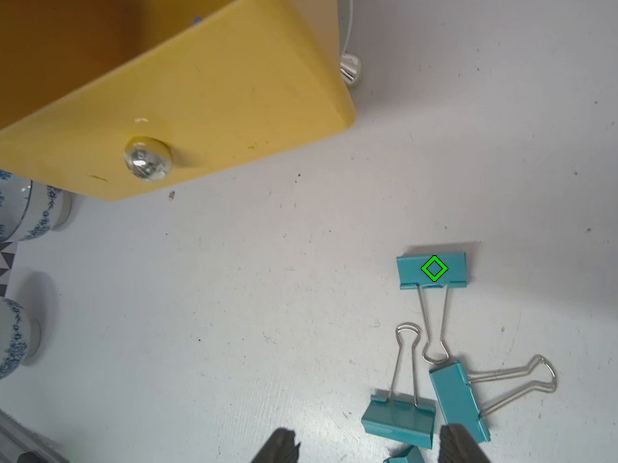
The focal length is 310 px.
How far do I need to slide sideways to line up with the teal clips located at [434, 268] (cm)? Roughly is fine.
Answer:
About 6 centimetres to the right, I think.
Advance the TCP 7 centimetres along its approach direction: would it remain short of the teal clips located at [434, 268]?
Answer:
Yes
